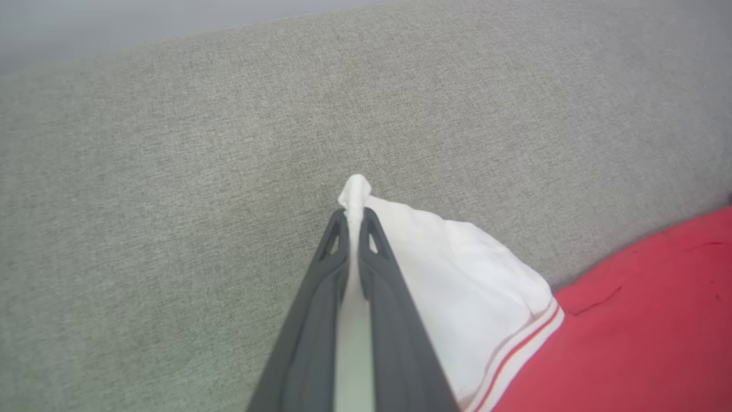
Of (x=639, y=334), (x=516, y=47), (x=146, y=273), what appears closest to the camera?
(x=146, y=273)

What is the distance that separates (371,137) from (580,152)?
0.540 ft

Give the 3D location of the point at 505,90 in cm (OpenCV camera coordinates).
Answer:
(11.1, -8.2, 21.8)

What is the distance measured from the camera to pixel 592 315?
6.83 inches

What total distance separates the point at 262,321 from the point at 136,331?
0.200 ft

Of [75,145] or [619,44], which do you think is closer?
[75,145]

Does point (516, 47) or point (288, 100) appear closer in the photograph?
point (288, 100)

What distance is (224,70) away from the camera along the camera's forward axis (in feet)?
0.62

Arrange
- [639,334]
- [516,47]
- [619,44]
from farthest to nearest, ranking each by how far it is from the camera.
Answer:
[619,44] → [516,47] → [639,334]

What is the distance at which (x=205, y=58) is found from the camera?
18.9cm

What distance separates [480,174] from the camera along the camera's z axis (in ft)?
0.62

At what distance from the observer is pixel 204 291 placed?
5.67 inches

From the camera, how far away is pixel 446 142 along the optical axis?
0.19m

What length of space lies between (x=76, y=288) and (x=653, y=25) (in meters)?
0.56

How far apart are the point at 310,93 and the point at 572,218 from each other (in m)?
0.20

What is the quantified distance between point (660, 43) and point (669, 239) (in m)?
0.24

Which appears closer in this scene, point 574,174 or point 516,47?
point 574,174

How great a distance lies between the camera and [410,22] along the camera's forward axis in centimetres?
23.1

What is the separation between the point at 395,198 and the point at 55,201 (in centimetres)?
18.9

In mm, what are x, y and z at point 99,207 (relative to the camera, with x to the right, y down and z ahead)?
(-143, 7, 148)

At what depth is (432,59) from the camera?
0.22 meters

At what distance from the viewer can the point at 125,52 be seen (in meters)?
0.18

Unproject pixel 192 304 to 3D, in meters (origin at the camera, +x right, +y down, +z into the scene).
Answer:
(-0.088, 0.056, 0.141)
